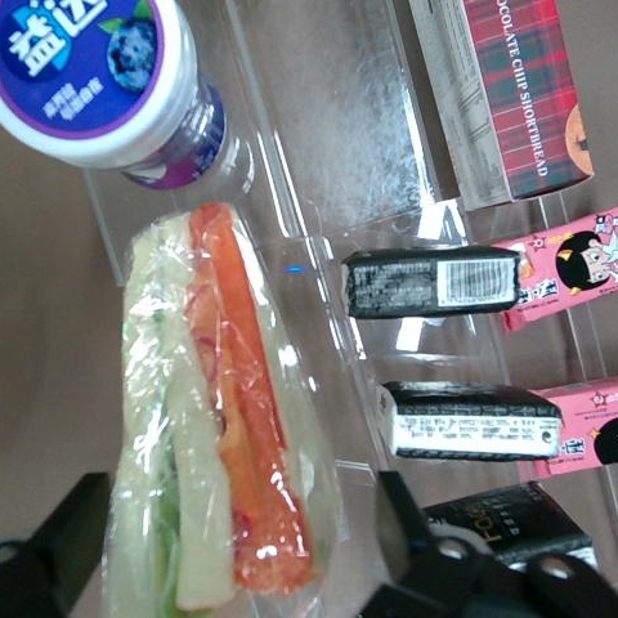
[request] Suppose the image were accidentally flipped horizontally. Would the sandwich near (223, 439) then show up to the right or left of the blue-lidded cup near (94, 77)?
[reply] Left.
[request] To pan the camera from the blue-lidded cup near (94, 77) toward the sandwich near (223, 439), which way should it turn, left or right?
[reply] Right.
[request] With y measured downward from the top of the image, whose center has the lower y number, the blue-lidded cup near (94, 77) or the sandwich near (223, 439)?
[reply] The blue-lidded cup.
